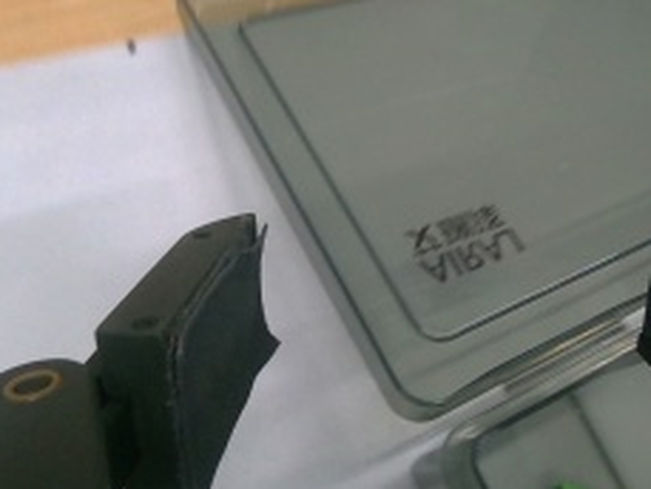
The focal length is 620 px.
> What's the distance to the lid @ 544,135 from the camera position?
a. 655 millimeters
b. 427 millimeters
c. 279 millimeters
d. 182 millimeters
d. 182 millimeters
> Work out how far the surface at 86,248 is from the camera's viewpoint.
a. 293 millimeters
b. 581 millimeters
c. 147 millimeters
c. 147 millimeters
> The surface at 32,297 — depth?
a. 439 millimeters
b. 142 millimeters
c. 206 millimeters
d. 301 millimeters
b. 142 millimeters
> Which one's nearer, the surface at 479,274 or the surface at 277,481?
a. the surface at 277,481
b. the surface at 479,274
a. the surface at 277,481
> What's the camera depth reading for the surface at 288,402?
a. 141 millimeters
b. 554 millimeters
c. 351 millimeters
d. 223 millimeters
a. 141 millimeters
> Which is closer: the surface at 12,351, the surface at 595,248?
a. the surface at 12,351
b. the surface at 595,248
a. the surface at 12,351
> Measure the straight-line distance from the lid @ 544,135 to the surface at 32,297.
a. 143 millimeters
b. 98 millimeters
a. 143 millimeters
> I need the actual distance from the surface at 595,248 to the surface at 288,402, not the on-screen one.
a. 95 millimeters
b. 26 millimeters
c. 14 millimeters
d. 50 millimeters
a. 95 millimeters
